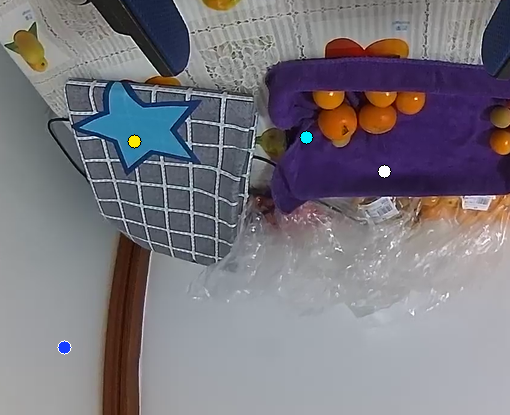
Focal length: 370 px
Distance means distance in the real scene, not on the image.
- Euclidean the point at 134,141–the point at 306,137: 21.8 cm
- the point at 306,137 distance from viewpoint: 44.2 cm
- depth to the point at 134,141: 44.9 cm
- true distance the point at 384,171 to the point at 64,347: 59.3 cm
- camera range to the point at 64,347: 54.4 cm
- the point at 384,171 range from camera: 48.9 cm
